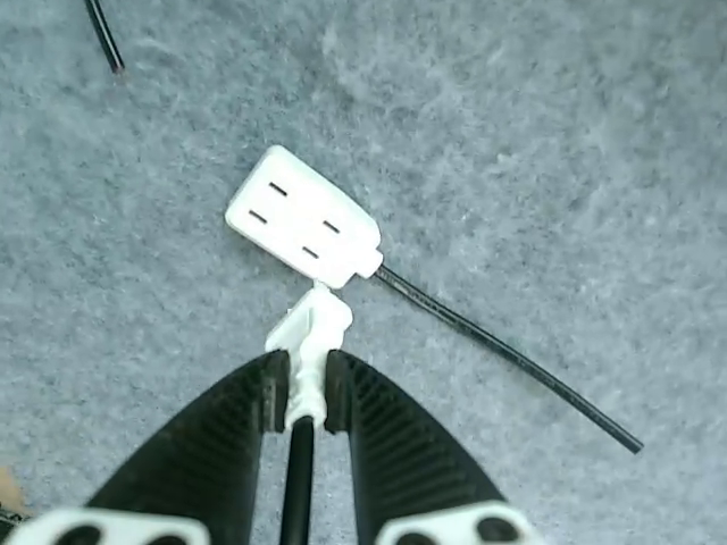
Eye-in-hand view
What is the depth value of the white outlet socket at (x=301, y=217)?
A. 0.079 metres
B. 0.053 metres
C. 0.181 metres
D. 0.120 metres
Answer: C
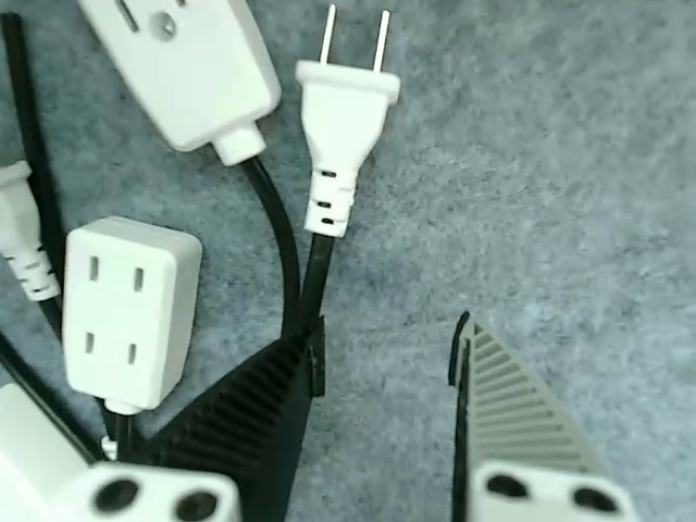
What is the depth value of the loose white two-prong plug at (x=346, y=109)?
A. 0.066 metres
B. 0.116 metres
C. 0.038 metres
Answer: B
